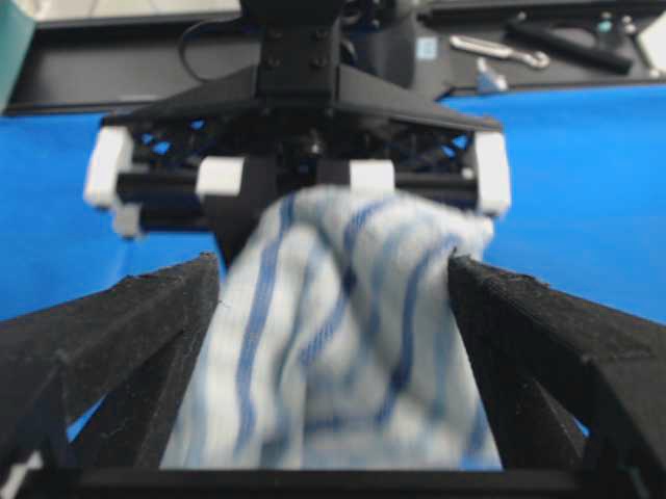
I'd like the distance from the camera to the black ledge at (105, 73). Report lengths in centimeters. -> 76.3 centimeters
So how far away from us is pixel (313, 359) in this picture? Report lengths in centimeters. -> 17.1 centimeters
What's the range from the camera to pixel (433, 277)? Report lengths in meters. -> 0.164 meters
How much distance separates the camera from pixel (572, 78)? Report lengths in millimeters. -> 708 millimeters
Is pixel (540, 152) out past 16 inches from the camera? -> Yes
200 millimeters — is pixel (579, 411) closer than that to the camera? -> Yes
